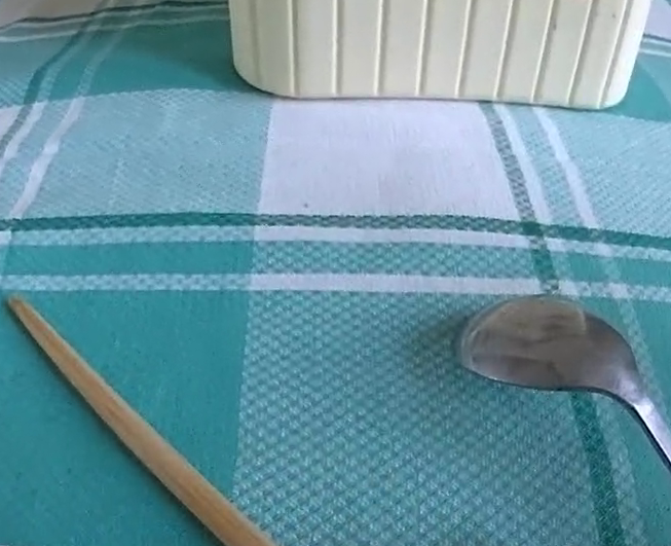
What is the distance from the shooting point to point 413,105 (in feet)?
0.741

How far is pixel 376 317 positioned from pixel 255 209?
5.1 cm

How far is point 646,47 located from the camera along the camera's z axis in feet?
0.964

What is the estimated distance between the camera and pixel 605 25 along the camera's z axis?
20.6 cm

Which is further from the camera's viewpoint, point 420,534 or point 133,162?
point 133,162

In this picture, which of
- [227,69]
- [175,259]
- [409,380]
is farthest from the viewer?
[227,69]

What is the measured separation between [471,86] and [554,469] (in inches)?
5.80

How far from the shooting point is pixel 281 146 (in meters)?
0.203

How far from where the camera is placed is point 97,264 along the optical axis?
0.536 ft

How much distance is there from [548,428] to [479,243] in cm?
5.9

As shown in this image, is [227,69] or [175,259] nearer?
[175,259]

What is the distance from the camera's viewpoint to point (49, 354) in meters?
0.139

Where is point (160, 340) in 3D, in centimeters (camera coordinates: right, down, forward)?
(-4.1, 1.6, 14.6)

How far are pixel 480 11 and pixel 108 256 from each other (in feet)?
0.477

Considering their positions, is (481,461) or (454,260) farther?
(454,260)

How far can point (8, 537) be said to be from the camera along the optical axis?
108 millimetres

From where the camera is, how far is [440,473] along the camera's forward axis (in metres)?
0.124

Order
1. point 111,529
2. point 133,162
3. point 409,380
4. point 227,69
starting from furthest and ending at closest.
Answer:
point 227,69 → point 133,162 → point 409,380 → point 111,529

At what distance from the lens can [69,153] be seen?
0.201m

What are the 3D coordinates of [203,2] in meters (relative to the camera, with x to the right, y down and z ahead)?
(-0.062, -0.138, 0.296)

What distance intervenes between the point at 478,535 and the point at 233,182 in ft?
0.401

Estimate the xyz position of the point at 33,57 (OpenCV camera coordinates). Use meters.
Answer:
(-0.134, -0.104, 0.257)

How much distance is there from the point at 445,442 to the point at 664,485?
0.053 m
